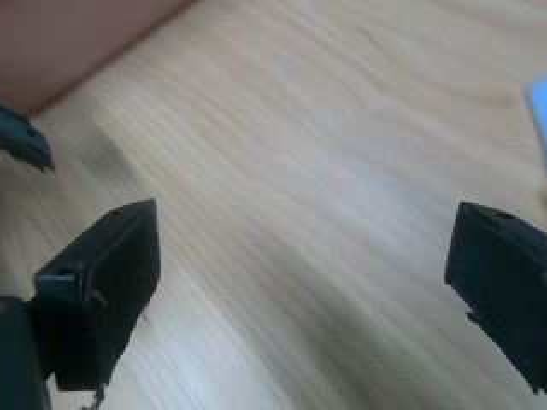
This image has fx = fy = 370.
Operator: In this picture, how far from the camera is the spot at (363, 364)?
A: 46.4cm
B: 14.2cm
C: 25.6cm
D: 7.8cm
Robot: B: 14.2cm
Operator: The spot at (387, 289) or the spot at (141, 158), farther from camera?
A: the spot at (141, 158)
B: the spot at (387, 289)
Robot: A: the spot at (141, 158)
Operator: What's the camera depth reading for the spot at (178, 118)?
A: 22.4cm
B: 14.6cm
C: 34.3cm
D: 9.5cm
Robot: A: 22.4cm
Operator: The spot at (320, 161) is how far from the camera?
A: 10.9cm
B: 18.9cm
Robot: B: 18.9cm
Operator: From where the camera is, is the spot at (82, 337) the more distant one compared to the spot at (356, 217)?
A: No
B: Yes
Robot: A: No
